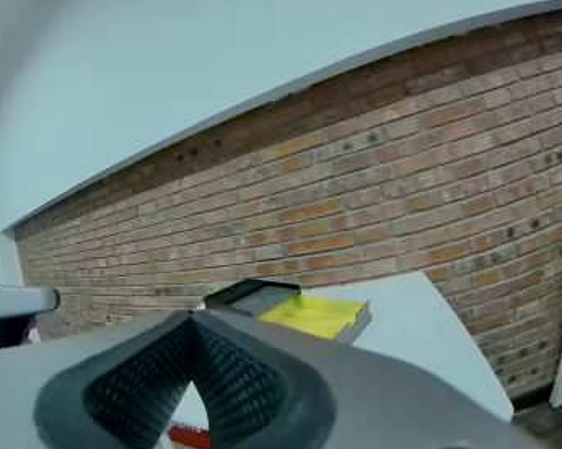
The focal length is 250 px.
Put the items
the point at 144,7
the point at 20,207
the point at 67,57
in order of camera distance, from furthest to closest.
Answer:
the point at 20,207 > the point at 67,57 > the point at 144,7

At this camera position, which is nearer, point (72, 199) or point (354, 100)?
point (354, 100)

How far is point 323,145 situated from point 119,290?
49.25 inches

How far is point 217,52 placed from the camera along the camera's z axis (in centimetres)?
70.7

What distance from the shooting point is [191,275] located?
3.372 feet

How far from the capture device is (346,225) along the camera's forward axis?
853 mm

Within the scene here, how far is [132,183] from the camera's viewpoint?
1037 mm

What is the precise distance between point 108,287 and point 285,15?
1.569 metres

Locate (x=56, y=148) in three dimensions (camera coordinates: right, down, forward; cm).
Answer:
(-127.5, -41.6, 98.0)

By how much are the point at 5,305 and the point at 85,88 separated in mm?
1297

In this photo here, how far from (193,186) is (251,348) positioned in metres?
0.962

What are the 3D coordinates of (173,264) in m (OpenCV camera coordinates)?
(-0.472, 0.193, 1.042)

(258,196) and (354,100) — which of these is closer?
(354,100)

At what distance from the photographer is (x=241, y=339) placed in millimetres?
94

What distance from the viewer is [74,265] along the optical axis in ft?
4.138

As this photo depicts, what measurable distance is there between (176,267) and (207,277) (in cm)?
16.2

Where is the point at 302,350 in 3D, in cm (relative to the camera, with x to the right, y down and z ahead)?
(0.9, 4.2, 8.3)

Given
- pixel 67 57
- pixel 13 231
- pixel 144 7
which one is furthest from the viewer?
pixel 13 231

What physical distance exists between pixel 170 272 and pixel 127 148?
59.7 cm

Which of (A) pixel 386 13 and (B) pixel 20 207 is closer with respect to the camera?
(A) pixel 386 13

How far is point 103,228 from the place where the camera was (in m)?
1.132

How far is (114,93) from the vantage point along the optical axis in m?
0.827

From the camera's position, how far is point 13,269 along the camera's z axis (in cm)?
148.3
